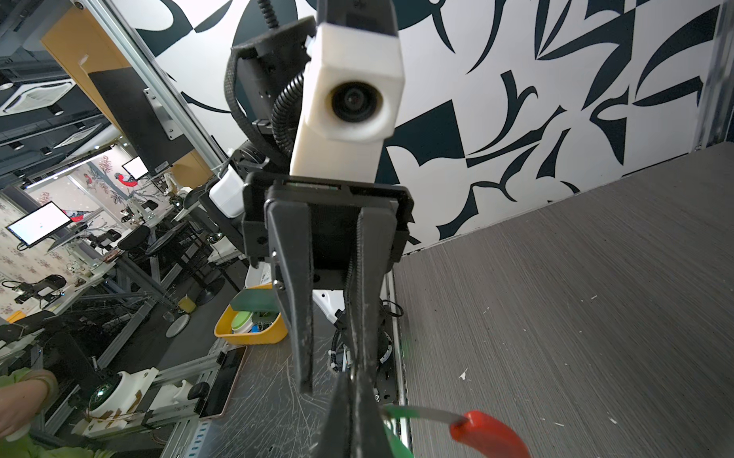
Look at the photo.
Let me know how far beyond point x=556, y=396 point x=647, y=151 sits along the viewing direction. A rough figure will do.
27 centimetres

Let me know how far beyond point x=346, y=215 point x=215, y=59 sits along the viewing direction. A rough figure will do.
39 centimetres

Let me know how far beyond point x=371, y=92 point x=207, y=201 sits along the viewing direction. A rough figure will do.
36 centimetres

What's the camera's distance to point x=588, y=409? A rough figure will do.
36 centimetres

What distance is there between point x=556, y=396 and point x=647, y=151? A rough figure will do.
60 centimetres

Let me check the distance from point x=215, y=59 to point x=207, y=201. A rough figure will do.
29 centimetres

